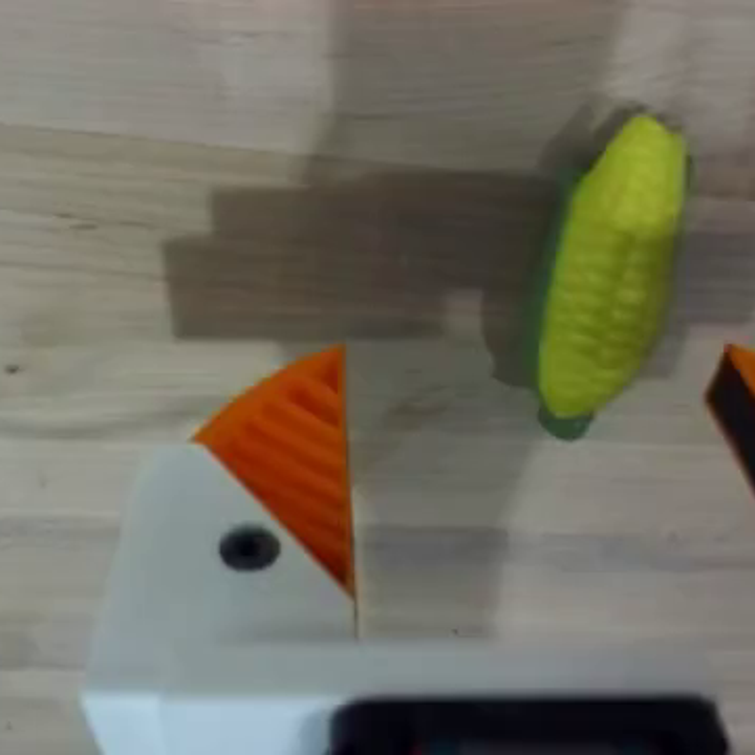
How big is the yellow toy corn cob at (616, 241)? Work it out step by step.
True size ~ 9.3 cm
Edge pixels: (570, 436), (646, 116)
Size in the image = sqrt((646 - 570)**2 + (436 - 116)**2) = 329 px
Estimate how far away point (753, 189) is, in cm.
22.5
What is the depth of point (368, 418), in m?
0.249
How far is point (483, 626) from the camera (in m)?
0.299
